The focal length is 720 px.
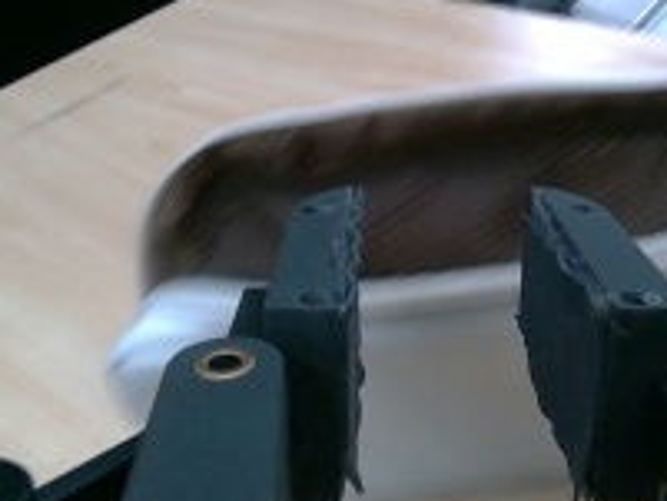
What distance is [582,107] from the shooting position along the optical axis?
20.5 cm

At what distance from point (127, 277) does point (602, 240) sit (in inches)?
11.21

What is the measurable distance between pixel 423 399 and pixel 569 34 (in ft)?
1.160

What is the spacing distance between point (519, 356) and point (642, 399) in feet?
0.326

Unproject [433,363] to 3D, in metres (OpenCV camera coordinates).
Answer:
(0.024, 0.027, 0.172)

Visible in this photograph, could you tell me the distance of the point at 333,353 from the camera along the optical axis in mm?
76

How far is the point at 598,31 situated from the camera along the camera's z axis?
0.456 meters

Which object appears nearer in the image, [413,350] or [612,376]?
[612,376]

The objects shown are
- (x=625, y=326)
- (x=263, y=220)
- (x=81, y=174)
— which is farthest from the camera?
(x=81, y=174)

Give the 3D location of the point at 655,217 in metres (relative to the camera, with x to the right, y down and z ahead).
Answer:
(0.097, -0.010, 0.211)

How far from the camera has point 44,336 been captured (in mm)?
318

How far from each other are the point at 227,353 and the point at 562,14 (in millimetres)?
1959

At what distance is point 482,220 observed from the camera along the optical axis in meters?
0.221

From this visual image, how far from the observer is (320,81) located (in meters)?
0.455

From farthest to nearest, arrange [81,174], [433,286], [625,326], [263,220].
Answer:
1. [81,174]
2. [263,220]
3. [433,286]
4. [625,326]

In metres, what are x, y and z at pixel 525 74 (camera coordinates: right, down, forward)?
(0.118, -0.107, 0.427)

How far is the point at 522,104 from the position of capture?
7.99 inches

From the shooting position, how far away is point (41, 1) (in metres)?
1.062

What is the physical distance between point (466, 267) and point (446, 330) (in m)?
0.063

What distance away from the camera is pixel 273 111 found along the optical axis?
43.7 cm

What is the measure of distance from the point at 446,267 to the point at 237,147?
7.2cm

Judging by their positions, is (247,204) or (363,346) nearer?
(363,346)

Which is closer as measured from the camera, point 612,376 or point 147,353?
point 612,376
